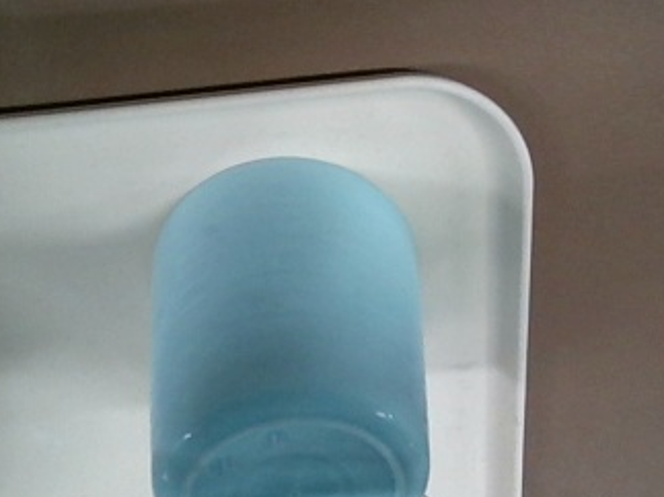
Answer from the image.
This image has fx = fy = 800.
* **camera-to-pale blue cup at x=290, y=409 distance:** 0.145 metres.
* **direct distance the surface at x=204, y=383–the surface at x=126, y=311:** 0.089 metres.
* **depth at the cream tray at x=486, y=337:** 0.253 metres.
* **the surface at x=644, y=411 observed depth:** 0.279 metres.
